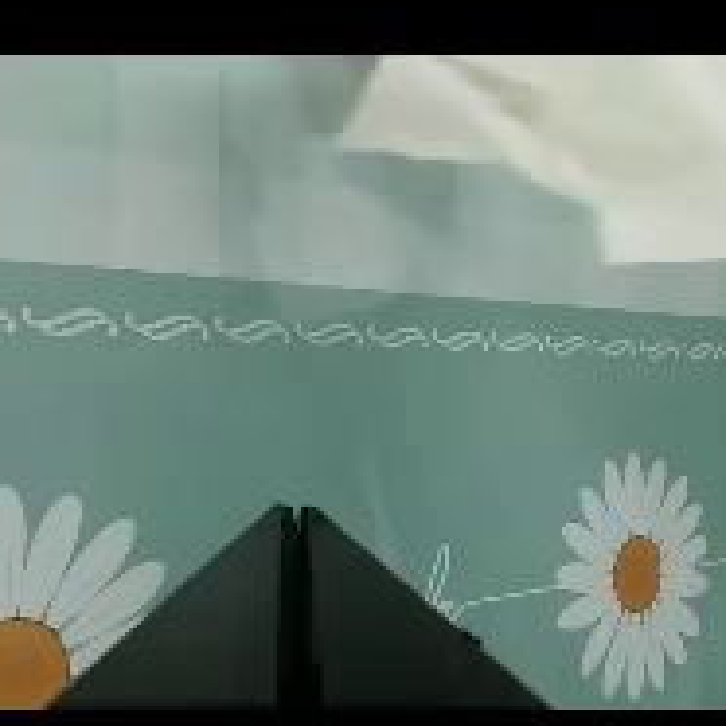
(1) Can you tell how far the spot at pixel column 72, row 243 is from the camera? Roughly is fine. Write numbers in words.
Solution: Thirty-one centimetres.
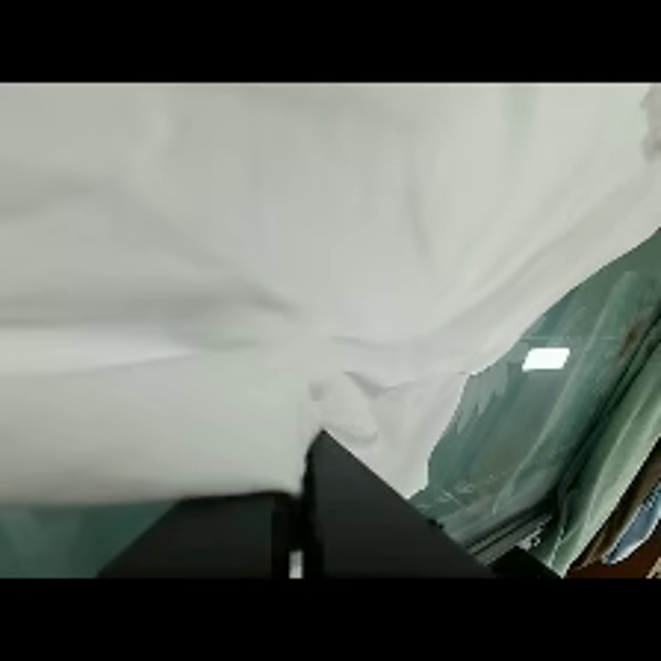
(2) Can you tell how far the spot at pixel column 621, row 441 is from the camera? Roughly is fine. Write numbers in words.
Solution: Sixty-five centimetres.
